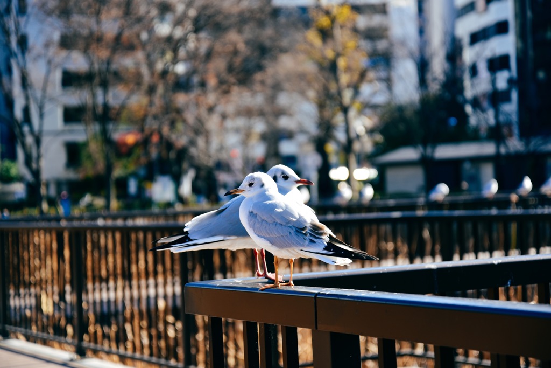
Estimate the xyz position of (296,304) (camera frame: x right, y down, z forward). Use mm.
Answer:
(71, 399, 2305)

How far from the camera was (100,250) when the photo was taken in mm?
7695

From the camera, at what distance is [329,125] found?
129 feet

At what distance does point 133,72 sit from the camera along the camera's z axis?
29.3 meters

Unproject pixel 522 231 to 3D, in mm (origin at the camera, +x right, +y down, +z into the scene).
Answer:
(2263, 433, 6336)

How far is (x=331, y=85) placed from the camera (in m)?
36.9

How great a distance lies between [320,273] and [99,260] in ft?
16.5

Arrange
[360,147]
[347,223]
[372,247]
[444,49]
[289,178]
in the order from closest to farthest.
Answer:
[289,178], [347,223], [372,247], [444,49], [360,147]

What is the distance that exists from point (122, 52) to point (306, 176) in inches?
673

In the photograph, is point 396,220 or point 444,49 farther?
point 444,49

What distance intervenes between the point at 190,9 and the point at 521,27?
13.4 meters

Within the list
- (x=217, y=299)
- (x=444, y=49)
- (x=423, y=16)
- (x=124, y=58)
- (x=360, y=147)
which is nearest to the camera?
(x=217, y=299)

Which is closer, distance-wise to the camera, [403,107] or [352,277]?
[352,277]

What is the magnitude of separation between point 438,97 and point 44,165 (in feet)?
120

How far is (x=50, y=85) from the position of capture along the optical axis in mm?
26484

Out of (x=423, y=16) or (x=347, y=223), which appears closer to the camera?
(x=347, y=223)

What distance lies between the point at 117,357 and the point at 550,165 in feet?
116

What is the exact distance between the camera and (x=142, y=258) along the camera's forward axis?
10.8m

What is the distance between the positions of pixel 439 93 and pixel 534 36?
7.74 metres

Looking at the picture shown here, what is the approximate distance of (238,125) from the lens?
3916cm

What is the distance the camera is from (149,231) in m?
6.18

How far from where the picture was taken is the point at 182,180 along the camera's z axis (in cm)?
3800

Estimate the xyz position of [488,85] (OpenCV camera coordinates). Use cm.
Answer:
(958, -442, 3109)
